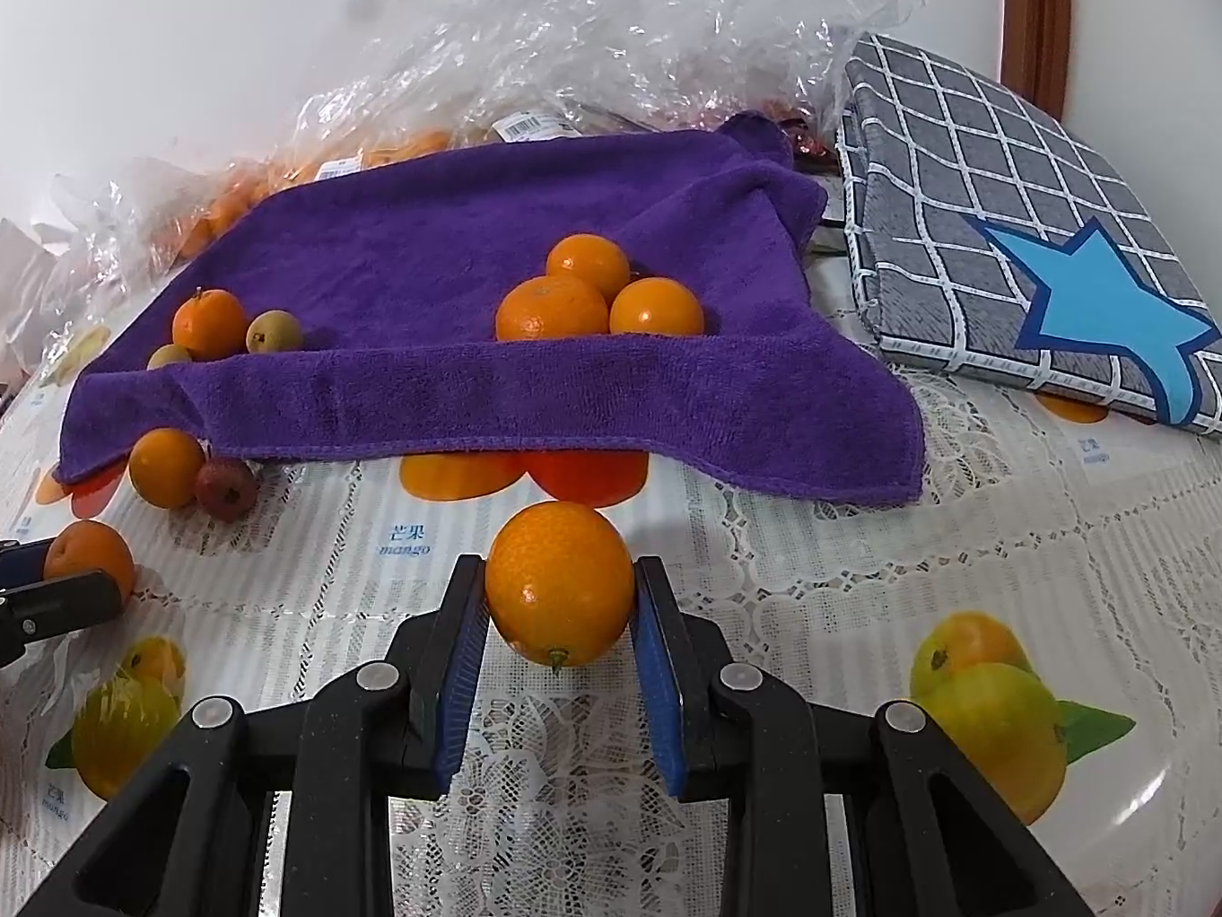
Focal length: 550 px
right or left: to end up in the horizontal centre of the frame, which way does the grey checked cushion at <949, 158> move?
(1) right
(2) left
(2) left
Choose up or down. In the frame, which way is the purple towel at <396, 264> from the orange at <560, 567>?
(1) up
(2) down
(1) up
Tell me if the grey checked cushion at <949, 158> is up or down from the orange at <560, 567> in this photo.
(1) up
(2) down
(1) up
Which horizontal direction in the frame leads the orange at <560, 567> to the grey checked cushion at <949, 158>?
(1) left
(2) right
(2) right
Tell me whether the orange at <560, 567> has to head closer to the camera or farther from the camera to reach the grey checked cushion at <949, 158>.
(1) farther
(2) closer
(1) farther
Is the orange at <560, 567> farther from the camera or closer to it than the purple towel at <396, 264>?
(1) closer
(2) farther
(1) closer
